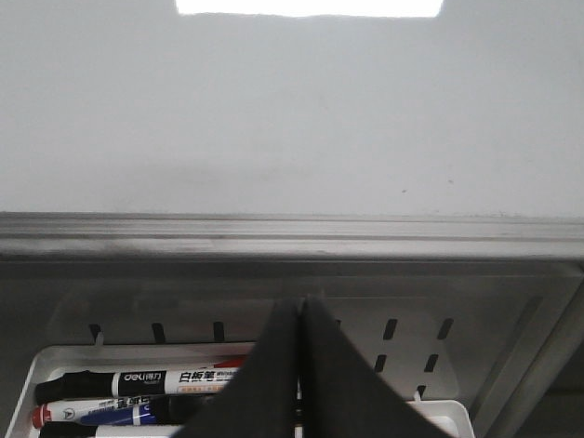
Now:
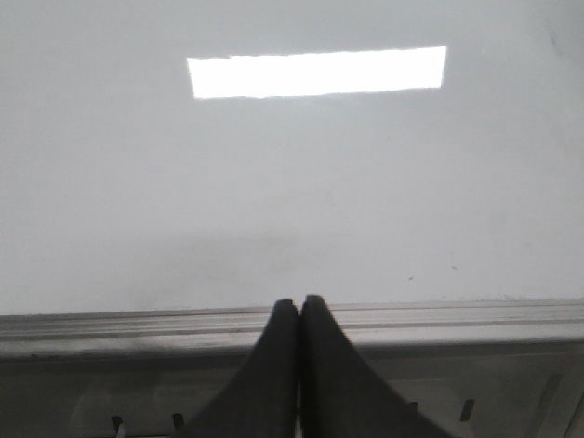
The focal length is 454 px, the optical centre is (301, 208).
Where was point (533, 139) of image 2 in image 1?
[547, 46]
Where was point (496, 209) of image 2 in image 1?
[500, 122]
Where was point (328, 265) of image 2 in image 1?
[318, 174]
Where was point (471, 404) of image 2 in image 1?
[450, 323]
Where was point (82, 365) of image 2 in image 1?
[53, 267]
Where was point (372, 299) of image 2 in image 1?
[362, 211]
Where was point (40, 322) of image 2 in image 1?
[5, 219]
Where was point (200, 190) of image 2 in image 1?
[180, 85]
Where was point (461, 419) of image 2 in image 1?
[438, 338]
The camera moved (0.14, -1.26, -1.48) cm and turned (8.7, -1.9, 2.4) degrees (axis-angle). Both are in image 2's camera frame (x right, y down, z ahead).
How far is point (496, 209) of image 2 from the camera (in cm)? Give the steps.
Same point in image 1: (500, 122)
Lens distortion: small
Corrected for the turn = (500, 122) rotated by (-8.7, 1.9, -2.4) degrees = (512, 183)
Shift in y = 183 - 209 = -26 px
Pixels from centre = 183 - 208 = -25 px
Depth = (focal length * move down - pixels from centre * move ahead) / shift = (454 * (-1.26) - (-25) * (-1.48)) / (-26) = (-572.04 - 37) / (-26) = -609.04 / (-26) = 23.4 cm
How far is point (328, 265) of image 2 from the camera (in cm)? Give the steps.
Same point in image 1: (318, 174)
Lens distortion: small
Corrected for the turn = (318, 174) rotated by (-8.7, 1.9, -2.4) degrees = (333, 242)
Shift in y = 242 - 265 = -23 px
Pixels from centre = 242 - 208 = 34 px
Depth = (focal length * move down - pixels from centre * move ahead) / shift = (454 * (-1.26) - 34 * (-1.48)) / (-23) = (-572.04 - (-50.32)) / (-23) = -521.72 / (-23) = 22.7 cm
